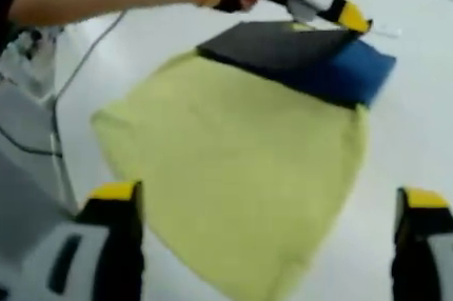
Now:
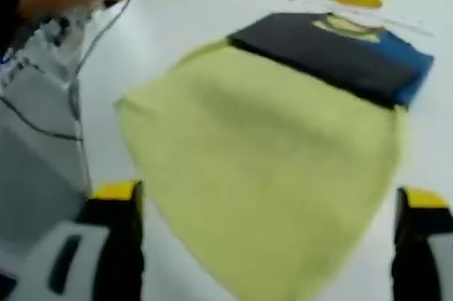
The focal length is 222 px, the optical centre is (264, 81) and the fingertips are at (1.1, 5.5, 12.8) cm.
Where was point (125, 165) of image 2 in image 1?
[105, 176]
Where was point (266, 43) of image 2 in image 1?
[233, 52]
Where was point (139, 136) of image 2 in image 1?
[117, 148]
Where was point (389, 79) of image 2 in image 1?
[351, 81]
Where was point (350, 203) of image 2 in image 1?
[317, 202]
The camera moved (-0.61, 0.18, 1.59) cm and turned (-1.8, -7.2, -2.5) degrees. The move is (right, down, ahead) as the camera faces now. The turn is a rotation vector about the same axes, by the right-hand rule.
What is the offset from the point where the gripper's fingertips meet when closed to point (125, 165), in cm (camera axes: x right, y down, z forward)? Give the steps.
In image 1: (105, 176)
Lens distortion: too large to triangulate
Depth ≈ 21.1 cm
Right of the camera ≈ -16.4 cm
Down from the camera ≈ 9.9 cm
From the fingertips = (right, down, depth) - fingertips = (-16.4, 9.9, 21.1) - (1.1, 5.5, 12.8) = (-17.5, 4.4, 8.3) cm
Would the fingertips close on that exact spot? no
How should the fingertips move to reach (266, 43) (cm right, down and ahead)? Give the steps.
In image 1: (233, 52)
Lens distortion: small
With the camera's turn undone = (233, 52) rotated by (1.8, 7.2, 2.5) degrees = (262, 44)
Parallax in x = 262 - 266 = -4 px, too small to triangulate
Depth ≈ 36.7 cm
Right of the camera = (x - centre x) · depth / focal length = (266 - 264) · 36.7 / 222 = 0.3 cm
Down from the camera = (y - centre y) · depth / focal length = (43 - 81) · 36.7 / 222 = -6.3 cm
From the fingertips = (right, down, depth) - fingertips = (0.3, -6.3, 36.7) - (1.1, 5.5, 12.8) = (-0.8, -11.8, 23.9) cm
Would the fingertips close on that exact spot? no
